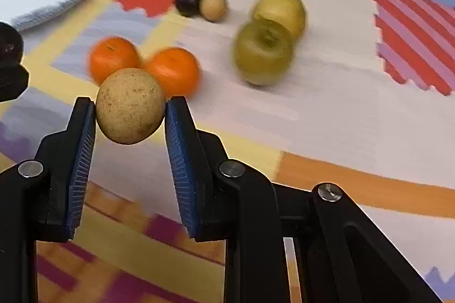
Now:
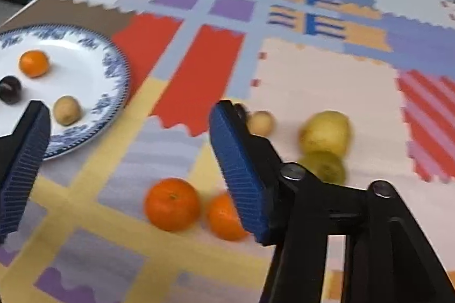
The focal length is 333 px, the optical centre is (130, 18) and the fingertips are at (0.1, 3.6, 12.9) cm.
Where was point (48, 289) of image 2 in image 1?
out of view
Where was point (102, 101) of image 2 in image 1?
out of view
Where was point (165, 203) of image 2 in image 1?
[102, 52]
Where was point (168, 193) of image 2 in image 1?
[107, 46]
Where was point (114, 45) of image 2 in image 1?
out of view
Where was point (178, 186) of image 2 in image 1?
[118, 41]
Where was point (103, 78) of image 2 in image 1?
out of view
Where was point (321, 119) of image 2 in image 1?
out of view
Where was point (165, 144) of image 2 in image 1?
[122, 22]
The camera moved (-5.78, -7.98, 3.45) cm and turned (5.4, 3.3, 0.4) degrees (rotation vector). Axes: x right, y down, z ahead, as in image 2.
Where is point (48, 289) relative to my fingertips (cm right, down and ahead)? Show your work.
Match in image 1: out of view, so can't triangulate
Depth ~ 17.1 cm
Right of the camera ~ -5.8 cm
Down from the camera ~ 19.3 cm
From the fingertips = (right, down, depth) - fingertips = (-5.8, 19.3, 17.1) - (0.1, 3.6, 12.9) = (-5.9, 15.7, 4.2) cm
Is that point where the fingertips would close? no
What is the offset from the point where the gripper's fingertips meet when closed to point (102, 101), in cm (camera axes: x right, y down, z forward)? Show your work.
Match in image 1: out of view, so can't triangulate
Depth ~ 32.1 cm
Right of the camera ~ -2.8 cm
Down from the camera ~ 8.3 cm
From the fingertips = (right, down, depth) - fingertips = (-2.8, 8.3, 32.1) - (0.1, 3.6, 12.9) = (-2.9, 4.7, 19.2) cm
Is that point where the fingertips would close? no
